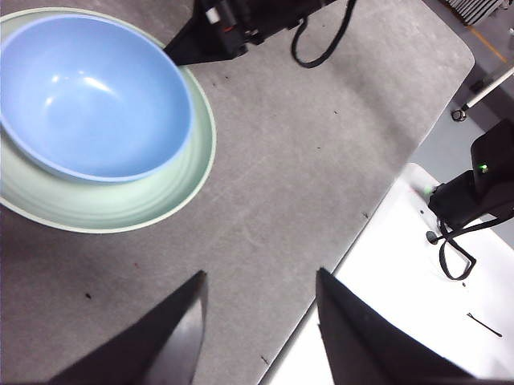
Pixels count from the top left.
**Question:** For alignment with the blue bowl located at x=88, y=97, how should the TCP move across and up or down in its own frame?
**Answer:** 157 mm to the left / 36 mm up

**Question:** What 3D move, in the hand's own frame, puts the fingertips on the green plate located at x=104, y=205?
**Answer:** 133 mm to the left / 46 mm down / 178 mm forward

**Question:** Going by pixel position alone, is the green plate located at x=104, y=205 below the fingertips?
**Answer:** no

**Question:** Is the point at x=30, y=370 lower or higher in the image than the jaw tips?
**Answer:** lower

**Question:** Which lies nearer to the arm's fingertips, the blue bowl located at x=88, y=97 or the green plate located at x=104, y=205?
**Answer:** green plate

